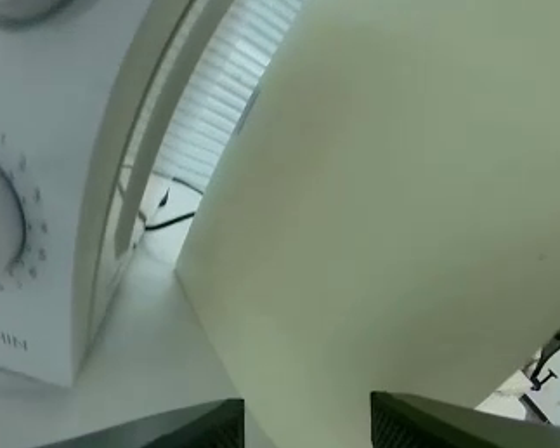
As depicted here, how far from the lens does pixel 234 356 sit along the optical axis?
0.179 m

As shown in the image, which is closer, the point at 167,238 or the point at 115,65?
the point at 115,65

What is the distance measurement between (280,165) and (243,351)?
131 millimetres

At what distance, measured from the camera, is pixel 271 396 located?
0.498 feet

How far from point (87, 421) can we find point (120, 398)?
2.4 cm

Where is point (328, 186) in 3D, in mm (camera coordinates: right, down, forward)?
(27, -21, 144)

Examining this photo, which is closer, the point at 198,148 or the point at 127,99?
the point at 127,99

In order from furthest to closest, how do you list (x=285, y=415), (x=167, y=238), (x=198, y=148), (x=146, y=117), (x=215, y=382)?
(x=198, y=148), (x=167, y=238), (x=215, y=382), (x=285, y=415), (x=146, y=117)

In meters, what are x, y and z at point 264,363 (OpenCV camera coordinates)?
(-0.012, 0.092, 0.159)

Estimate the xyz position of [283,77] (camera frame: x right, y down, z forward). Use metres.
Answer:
(0.001, -0.105, 0.180)

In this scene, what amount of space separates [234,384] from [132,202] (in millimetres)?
146

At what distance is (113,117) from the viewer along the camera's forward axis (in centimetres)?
7.2

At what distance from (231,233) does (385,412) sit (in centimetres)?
15.4

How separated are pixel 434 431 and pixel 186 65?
179 mm

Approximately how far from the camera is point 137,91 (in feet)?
0.268

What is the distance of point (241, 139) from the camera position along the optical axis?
8.04 inches

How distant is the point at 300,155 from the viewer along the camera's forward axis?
16.0 cm

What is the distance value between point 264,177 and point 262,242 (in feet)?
0.143

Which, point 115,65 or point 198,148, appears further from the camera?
point 198,148

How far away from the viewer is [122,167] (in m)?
0.103

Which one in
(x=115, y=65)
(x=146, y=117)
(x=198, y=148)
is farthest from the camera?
(x=198, y=148)

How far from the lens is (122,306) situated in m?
0.185

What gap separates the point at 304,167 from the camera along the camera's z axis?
0.515 feet
